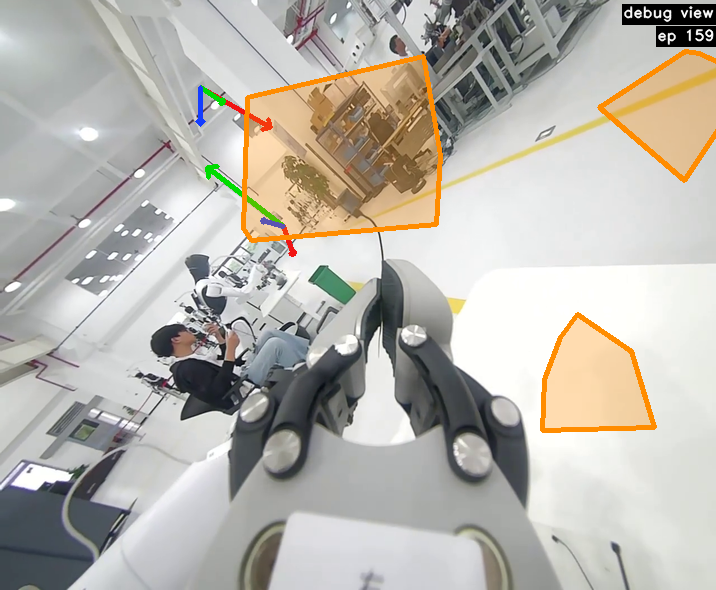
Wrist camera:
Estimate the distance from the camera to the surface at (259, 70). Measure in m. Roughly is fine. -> 3.9
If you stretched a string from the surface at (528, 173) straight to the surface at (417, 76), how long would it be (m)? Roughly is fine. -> 2.8
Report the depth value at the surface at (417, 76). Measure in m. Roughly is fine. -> 3.6
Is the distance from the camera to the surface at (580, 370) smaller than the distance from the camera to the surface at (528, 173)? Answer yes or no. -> Yes.
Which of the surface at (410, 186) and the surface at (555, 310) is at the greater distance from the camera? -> surface at (410, 186)
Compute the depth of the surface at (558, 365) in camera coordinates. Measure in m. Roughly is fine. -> 0.3
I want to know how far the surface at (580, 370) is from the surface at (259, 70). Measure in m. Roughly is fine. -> 5.3
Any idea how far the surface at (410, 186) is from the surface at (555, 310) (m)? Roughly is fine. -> 3.5
